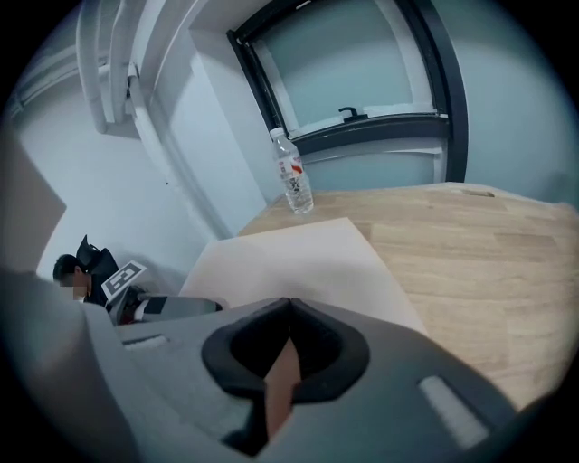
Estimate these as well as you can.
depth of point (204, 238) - 1109 millimetres.
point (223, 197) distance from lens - 963 millimetres.
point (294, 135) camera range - 720 millimetres.
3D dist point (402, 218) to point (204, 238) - 1333 millimetres.
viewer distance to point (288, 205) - 468 millimetres.
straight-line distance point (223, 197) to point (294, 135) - 663 millimetres.
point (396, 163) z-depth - 555 millimetres.
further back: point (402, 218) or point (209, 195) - Point (209, 195).
